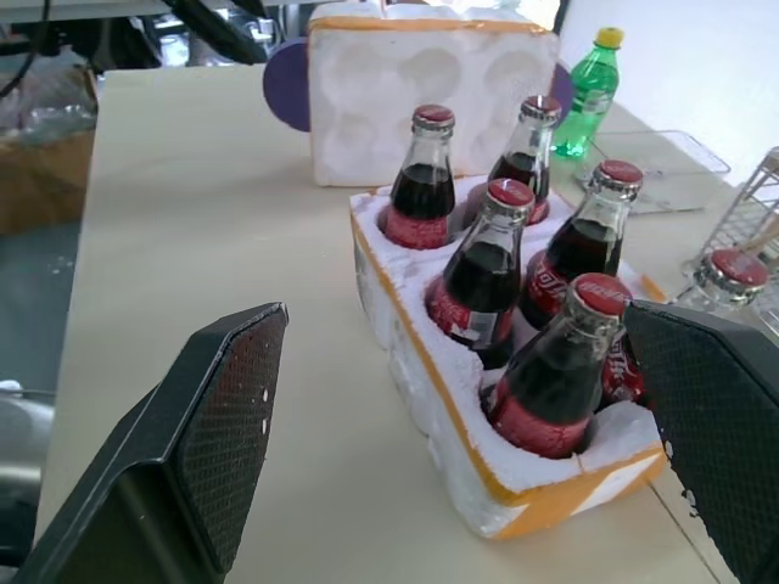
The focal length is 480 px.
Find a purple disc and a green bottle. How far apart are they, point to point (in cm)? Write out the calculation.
Purple disc: pixel (285, 79), depth ≈ 48.4 cm
Green bottle: pixel (597, 76), depth ≈ 57.2 cm
Gap across the image ≈ 35.8 cm
Depth gap = 57.2 − 48.4 = 8.8 cm
Distance = √(gap across the image² + depth gap²) = √(35.8² + 8.8²) = 36.9 cm
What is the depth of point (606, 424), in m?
0.251
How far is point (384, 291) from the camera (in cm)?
33.5
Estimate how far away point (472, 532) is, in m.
0.301
